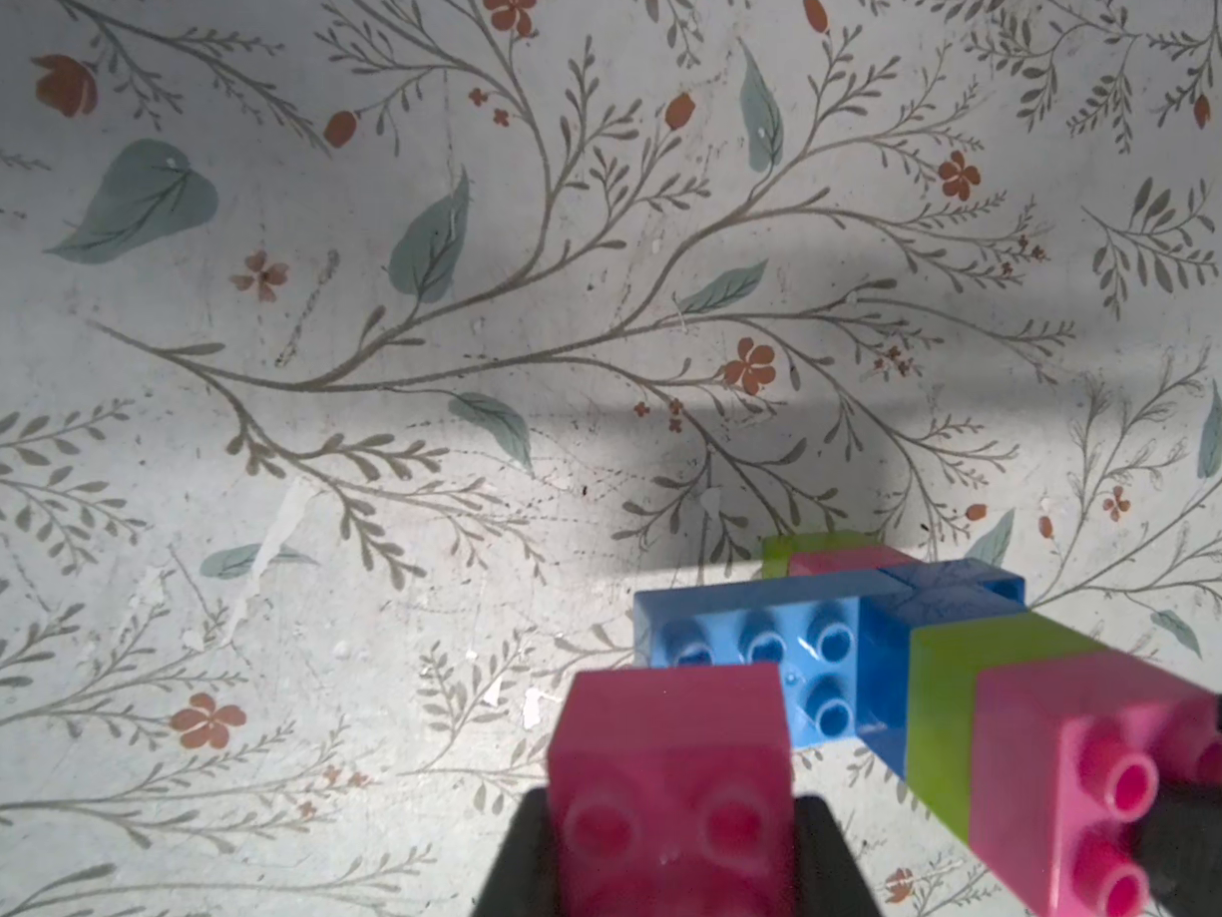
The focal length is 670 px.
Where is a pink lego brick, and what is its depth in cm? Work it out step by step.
Location: (668, 759)
Edges: (555, 825), (791, 818)
Apparent size = √((791 - 555)² + (825 - 818)²) = 236 px
Physical size ≈ 2.9 cm
Depth = focal length × physical size / apparent size = 670 × 2.9 / 236 = 8.2 cm
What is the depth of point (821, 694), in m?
0.146
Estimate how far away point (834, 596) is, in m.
0.146
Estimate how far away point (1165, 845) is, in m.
0.100
